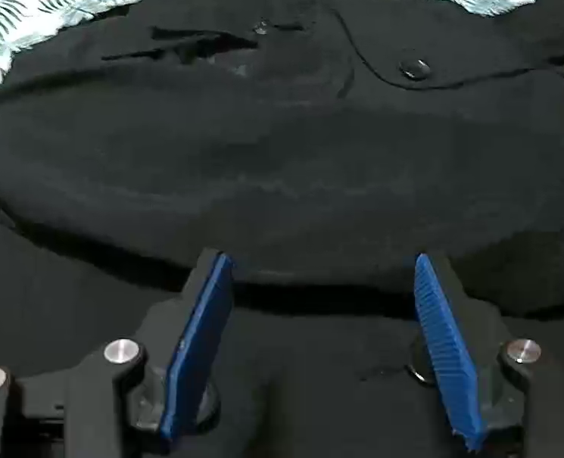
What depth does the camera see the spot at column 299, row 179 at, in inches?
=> I'd say 9.6 inches.
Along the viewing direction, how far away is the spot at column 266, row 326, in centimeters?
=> The spot at column 266, row 326 sits about 17.8 centimeters away.
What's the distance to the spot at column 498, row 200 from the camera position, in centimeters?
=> The camera is 21.0 centimeters from the spot at column 498, row 200.
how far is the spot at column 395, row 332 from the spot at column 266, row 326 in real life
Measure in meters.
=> Approximately 0.049 meters.
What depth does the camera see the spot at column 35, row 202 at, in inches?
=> It's roughly 8.2 inches from the lens.
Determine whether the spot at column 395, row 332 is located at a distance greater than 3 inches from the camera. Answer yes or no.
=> Yes.
